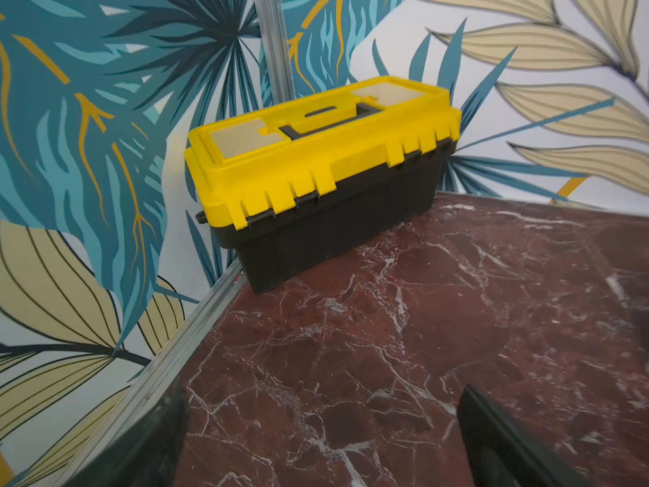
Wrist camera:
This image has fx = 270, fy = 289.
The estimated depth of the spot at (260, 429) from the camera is 26 centimeters.
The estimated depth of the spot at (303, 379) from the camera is 29 centimeters.
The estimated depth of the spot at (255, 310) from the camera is 36 centimeters.
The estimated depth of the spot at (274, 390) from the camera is 29 centimeters.
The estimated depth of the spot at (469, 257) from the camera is 39 centimeters.
